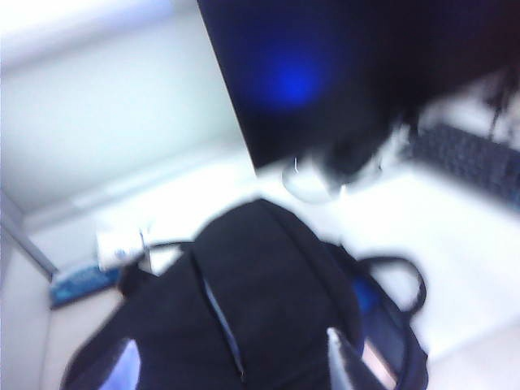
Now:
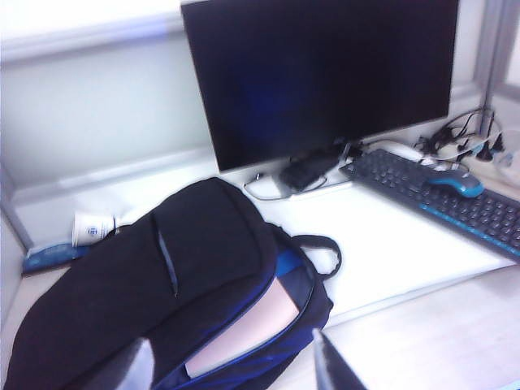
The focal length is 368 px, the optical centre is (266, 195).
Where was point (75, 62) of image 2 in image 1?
[68, 63]
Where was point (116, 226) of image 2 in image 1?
[145, 244]
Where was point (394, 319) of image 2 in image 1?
[492, 350]
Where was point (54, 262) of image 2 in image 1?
[84, 292]
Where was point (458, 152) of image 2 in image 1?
out of view
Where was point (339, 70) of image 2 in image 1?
[398, 35]
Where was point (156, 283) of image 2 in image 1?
[214, 358]
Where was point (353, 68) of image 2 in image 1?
[415, 31]
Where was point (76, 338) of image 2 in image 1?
out of view
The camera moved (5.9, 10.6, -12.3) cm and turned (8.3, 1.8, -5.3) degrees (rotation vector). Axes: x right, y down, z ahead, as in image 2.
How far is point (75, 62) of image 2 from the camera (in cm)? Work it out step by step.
In image 1: (68, 63)
Lens distortion: small
With the camera's turn undone = (68, 63) rotated by (-8.3, -1.8, 5.3) degrees = (72, 101)
Parallax in y = 101 - 62 = 39 px
Pixels from centre = 101 - 195 = -94 px
Depth = (focal length * move down - pixels from centre * move ahead) / parallax = (368 * 10.6 - (-94) * (-12.3)) / 39 = (3900.8 - 1156.2) / 39 = 2744.6 / 39 = 70.4 cm
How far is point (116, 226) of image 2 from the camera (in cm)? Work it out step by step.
In image 1: (145, 244)
Lens distortion: small
With the camera's turn undone = (145, 244) rotated by (-8.3, -1.8, 5.3) degrees = (122, 288)
Parallax in y = 288 - 226 = 62 px
Pixels from centre = 288 - 195 = 93 px
Depth = (focal length * move down - pixels from centre * move ahead) / parallax = (368 * 10.6 - 93 * (-12.3)) / 62 = (3900.8 - (-1143.9)) / 62 = 5044.7 / 62 = 81.4 cm
